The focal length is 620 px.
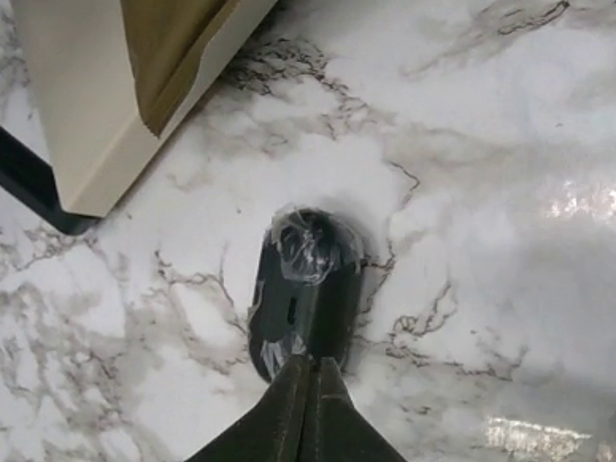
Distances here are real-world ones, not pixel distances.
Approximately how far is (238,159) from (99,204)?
0.095 metres

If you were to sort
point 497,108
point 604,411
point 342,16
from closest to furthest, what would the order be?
point 604,411, point 497,108, point 342,16

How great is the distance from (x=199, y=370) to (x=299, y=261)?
4.26 inches

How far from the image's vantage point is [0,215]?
46.2cm

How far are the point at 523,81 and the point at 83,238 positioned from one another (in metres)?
0.275

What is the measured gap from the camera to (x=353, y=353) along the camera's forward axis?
22.3 centimetres

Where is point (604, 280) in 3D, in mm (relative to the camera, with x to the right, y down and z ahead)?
(79, 13, 162)

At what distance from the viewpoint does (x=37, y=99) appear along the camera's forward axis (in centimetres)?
35.1

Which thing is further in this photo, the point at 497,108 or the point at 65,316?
the point at 65,316

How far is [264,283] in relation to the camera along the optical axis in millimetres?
221

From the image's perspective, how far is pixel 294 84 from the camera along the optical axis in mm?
249

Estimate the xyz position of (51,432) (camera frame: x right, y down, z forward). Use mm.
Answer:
(-168, 132, 401)

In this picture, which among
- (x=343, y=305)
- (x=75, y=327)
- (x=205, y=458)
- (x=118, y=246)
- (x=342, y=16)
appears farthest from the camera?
(x=75, y=327)

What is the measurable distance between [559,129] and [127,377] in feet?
0.839

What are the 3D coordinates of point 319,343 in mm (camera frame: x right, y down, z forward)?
(4, 38, 207)

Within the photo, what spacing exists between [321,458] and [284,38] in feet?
0.661

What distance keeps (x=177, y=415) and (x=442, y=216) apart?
0.176m

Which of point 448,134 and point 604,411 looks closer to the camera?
point 604,411

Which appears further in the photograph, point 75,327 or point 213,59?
point 75,327

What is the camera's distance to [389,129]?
215 mm

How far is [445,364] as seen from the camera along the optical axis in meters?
0.195

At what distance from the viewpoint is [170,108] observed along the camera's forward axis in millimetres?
247

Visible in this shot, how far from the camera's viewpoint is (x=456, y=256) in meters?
0.195
